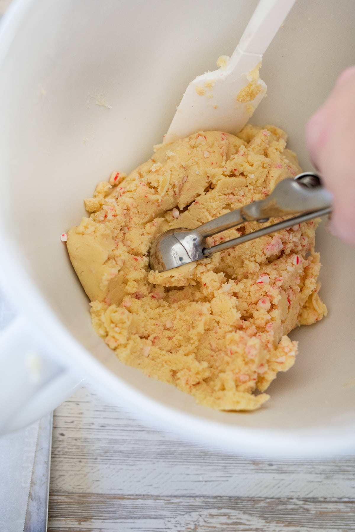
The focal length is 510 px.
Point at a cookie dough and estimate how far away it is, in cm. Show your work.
Pixel: (207, 295)
Edges: (180, 140), (224, 408)
Size in the image = √((224 − 180)² + (408 − 140)²) = 272 px
True size ≈ 20.7 cm
Distance = focal length × true size ÷ size in the image = 510 × 20.7 ÷ 272 = 38.8 cm
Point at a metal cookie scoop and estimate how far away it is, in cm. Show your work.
Pixel: (261, 212)
Edges: (149, 261), (324, 189)
Size in the image = √((324 − 149)² + (261 − 189)²) = 189 px
True size ≈ 11.8 cm
Distance = focal length × true size ÷ size in the image = 510 × 11.8 ÷ 189 = 31.8 cm
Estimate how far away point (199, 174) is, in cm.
40.8
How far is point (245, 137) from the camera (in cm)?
44.0
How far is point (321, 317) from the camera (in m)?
0.40
